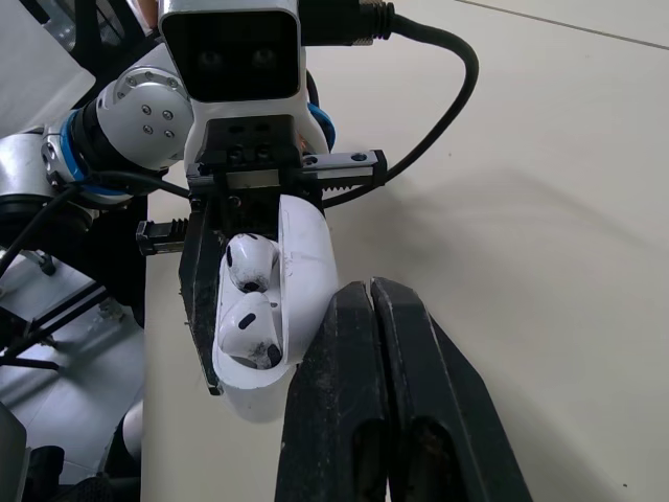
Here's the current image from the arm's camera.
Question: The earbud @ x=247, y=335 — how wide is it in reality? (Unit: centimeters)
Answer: 1.2

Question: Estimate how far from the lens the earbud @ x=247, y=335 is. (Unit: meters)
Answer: 0.091

